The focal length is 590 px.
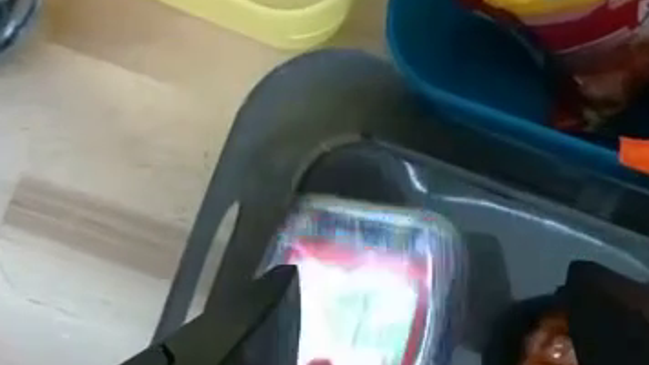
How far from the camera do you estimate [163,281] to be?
0.208 meters

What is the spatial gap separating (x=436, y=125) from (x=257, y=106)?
61 mm

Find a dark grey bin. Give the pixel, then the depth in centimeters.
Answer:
(288, 101), 20.7 centimeters

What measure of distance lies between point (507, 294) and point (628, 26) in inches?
3.81

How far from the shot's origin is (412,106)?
0.670 feet

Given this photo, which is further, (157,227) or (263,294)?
(157,227)

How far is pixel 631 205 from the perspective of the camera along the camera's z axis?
0.194 meters

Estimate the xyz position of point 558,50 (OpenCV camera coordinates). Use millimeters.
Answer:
(66, -37, 162)

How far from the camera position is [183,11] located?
0.695 ft

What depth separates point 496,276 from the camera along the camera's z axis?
20.2 centimetres

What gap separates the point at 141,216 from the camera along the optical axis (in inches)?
8.24

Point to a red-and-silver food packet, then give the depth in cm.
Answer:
(354, 334), 15.1 cm

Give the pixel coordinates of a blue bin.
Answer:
(438, 26)

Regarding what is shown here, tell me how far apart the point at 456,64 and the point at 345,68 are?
0.039m

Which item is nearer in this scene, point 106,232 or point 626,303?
point 626,303

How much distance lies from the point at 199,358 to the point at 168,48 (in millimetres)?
159

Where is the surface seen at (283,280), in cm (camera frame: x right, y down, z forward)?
(-0.7, 1.6, 9.9)

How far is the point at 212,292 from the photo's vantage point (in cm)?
20.7

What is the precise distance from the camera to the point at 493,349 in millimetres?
201
